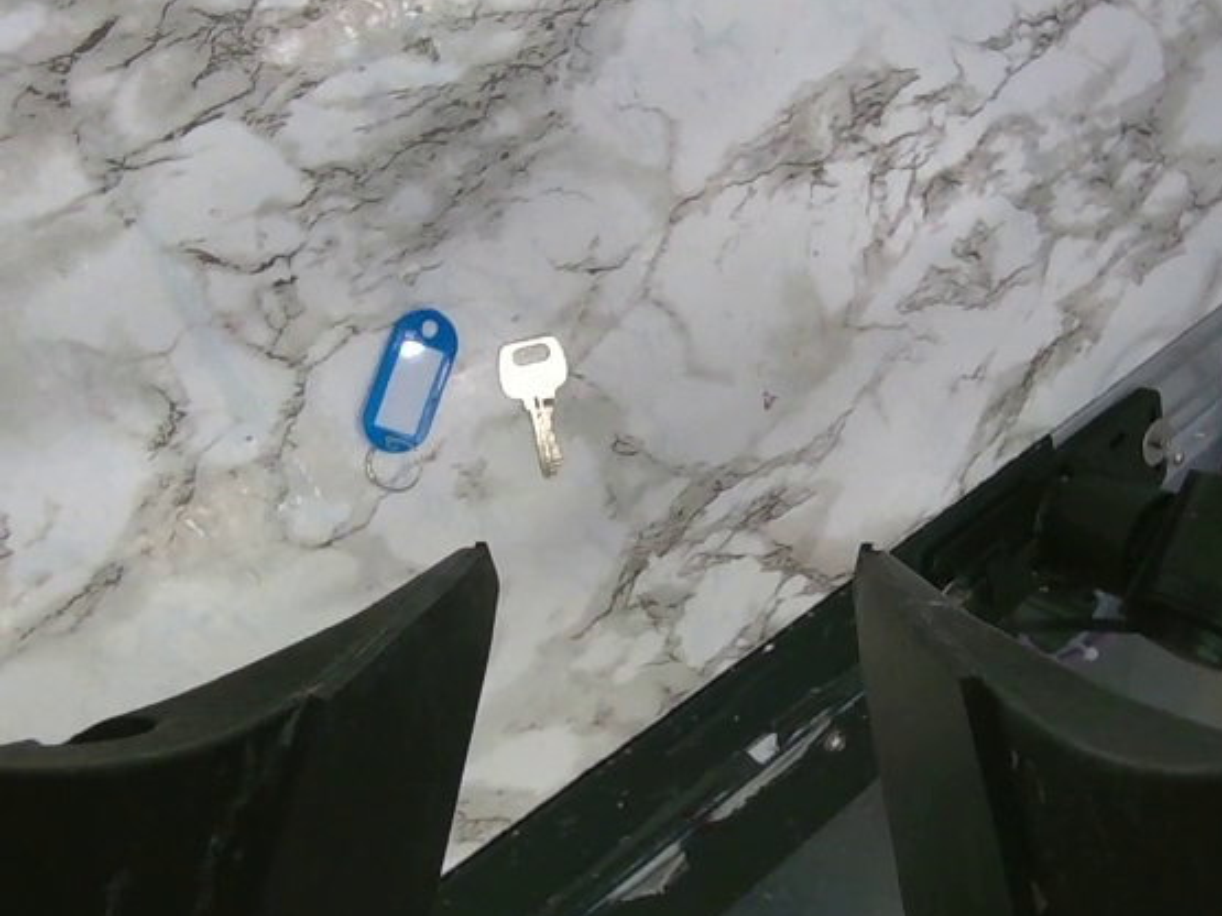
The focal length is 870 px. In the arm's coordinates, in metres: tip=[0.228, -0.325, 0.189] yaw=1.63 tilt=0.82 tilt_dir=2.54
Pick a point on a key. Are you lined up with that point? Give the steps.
Key: at (531, 364)
Going straight down, the gripper lands at: (410, 410)
Gap right in the image ≈ 0.044 m
Gap up in the image ≈ 0.011 m
Image right, in the arm's axes = (cos(yaw), sin(yaw)) = (cos(1.63), sin(1.63)) = (-0.059, 0.998)
Image up, in the arm's axes = (-sin(yaw), cos(yaw)) = (-0.998, -0.059)
Move = gap right × image right + gap up × image up = 0.044 × (-0.059, 0.998) + 0.011 × (-0.998, -0.059) = (-0.014, 0.043) m
Goal = tip + move = (0.228, -0.325) + (-0.014, 0.043) = (0.214, -0.282) m
Length of the move = √((-0.014)² + 0.043²) = 0.045 m
Lined up (within 0.02 m)? 0.045 ≥ 0.02, so no
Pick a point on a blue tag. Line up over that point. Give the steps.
Blue tag: at (419, 357)
Going straight down, the gripper lands at: (410, 410)
Gap right in the image ≈ 0.004 m
Gap up in the image ≈ 0.017 m
Image right, in the arm's axes = (cos(yaw), sin(yaw)) = (cos(1.63), sin(1.63)) = (-0.059, 0.998)
Image up, in the arm's axes = (-sin(yaw), cos(yaw)) = (-0.998, -0.059)
Move = gap right × image right + gap up × image up = 0.004 × (-0.059, 0.998) + 0.017 × (-0.998, -0.059) = (-0.017, 0.003) m
Goal = tip + move = (0.228, -0.325) + (-0.017, 0.003) = (0.211, -0.322) m
Length of the move = √((-0.017)² + 0.003²) = 0.017 m
Lined up before the move (within 0.02 m)? 0.017 < 0.02, so yes
